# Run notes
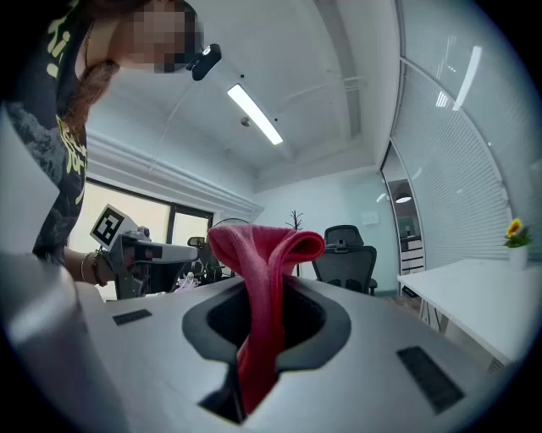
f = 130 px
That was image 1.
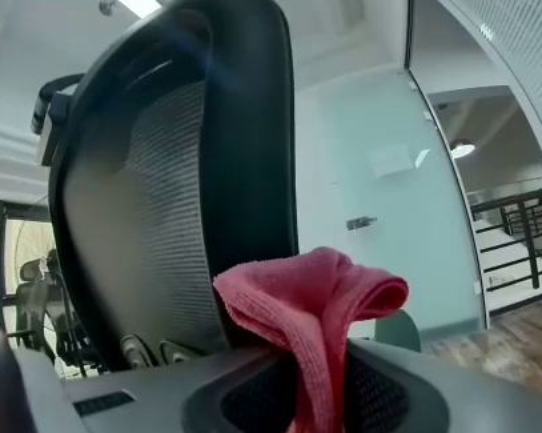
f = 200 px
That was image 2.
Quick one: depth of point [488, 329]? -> About 0.75 m
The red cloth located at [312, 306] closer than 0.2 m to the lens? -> Yes
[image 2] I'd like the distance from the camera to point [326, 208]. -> About 1.56 m
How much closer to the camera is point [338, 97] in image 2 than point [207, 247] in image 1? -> 0.31 m
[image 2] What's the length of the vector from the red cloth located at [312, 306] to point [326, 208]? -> About 1.53 m
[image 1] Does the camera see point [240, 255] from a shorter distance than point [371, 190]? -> Yes
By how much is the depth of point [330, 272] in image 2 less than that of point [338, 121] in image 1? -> 2.08 m
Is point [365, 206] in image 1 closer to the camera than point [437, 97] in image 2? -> No
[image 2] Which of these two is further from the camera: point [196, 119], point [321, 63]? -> Point [321, 63]
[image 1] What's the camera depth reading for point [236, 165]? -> About 3.20 m
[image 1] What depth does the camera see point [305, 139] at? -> About 2.79 m
